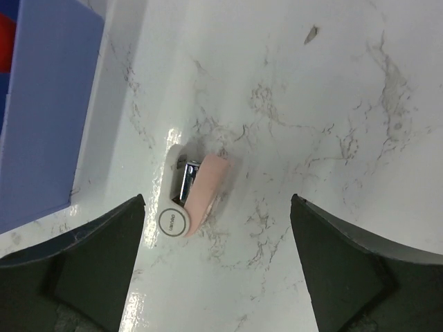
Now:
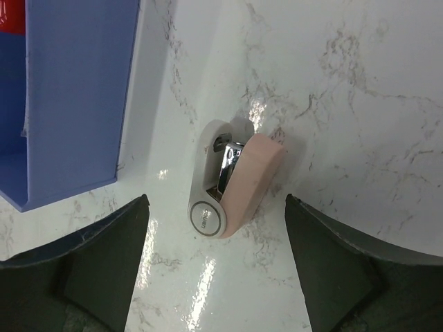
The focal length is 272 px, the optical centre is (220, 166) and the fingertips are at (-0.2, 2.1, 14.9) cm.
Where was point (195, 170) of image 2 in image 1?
[162, 184]
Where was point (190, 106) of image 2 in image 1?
[148, 134]
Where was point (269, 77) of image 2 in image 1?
[214, 113]
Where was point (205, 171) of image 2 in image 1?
[171, 183]
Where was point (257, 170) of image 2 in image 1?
[212, 180]
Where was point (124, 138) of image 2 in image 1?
[80, 164]
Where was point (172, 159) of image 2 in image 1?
[132, 180]
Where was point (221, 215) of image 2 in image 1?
[186, 218]
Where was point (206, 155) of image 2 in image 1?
[172, 171]
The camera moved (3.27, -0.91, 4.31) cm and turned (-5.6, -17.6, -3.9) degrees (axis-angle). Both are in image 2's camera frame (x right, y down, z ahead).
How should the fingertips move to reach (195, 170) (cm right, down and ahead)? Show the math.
In image 1: (162, 184)
Lens distortion: small
With the camera's turn undone = (162, 184) rotated by (5.6, 17.6, 3.9) degrees = (246, 156)
Shift in x = 246 - 195 = 51 px
Pixels from centre = 246 - 220 = 26 px
Depth = (focal length · move right - pixels from centre · move ahead) / shift = (272 · 3.27 - 26 · 4.31) / 51 = (889.44 - 112.06) / 51 = 777.38 / 51 = 15.2 cm
Right of the camera = (x - centre x) · depth / focal length = (195 - 220) · 15.2 / 272 = -1.4 cm
Down from the camera = (y - centre y) · depth / focal length = (170 - 166) · 15.2 / 272 = 0.2 cm
Offset = (right, down, depth) - fingertips = (-1.4, 0.2, 15.2) - (-0.2, 2.1, 14.9) = (-1.2, -1.9, 0.3) cm
Between the fingers? no
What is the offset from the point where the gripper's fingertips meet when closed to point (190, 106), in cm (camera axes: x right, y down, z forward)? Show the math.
In image 1: (148, 134)
Lens distortion: small
With the camera's turn undone = (148, 134) rotated by (5.6, 17.6, 3.9) degrees = (236, 106)
Shift in x = 236 - 190 = 46 px
Pixels from centre = 236 - 220 = 16 px
Depth = (focal length · move right - pixels from centre · move ahead) / shift = (272 · 3.27 - 16 · 4.31) / 46 = (889.44 - 68.96) / 46 = 820.48 / 46 = 17.8 cm
Right of the camera = (x - centre x) · depth / focal length = (190 - 220) · 17.8 / 272 = -2.0 cm
Down from the camera = (y - centre y) · depth / focal length = (106 - 166) · 17.8 / 272 = -3.9 cm
Offset = (right, down, depth) - fingertips = (-2.0, -3.9, 17.8) - (-0.2, 2.1, 14.9) = (-1.8, -6.0, 2.9) cm
Between the fingers? no
